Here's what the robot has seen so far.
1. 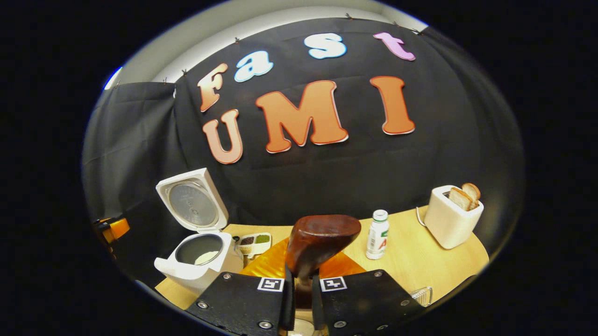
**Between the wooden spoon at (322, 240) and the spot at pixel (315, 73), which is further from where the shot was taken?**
the spot at pixel (315, 73)

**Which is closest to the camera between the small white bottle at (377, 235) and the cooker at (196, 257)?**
the small white bottle

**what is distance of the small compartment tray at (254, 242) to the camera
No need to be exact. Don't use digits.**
fifty-six centimetres

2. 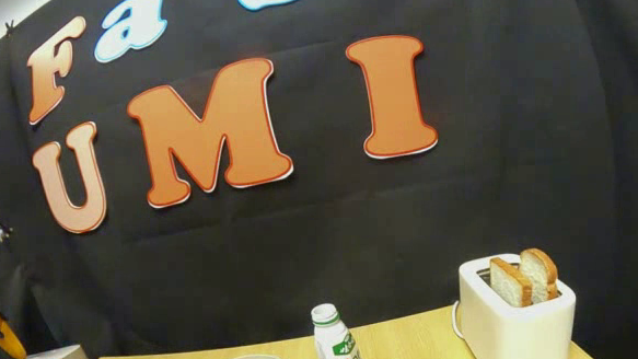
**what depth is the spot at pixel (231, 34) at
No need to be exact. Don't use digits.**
seventy-four centimetres

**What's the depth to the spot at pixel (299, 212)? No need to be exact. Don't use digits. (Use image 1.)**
seventy-six centimetres

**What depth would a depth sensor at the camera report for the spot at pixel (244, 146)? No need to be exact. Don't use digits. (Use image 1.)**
seventy-two centimetres

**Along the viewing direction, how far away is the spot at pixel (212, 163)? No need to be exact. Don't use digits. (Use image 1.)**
eighty-four centimetres

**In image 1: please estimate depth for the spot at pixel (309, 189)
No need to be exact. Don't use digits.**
seventy centimetres

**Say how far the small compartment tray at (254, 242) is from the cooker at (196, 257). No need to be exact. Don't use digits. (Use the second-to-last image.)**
twenty-seven centimetres

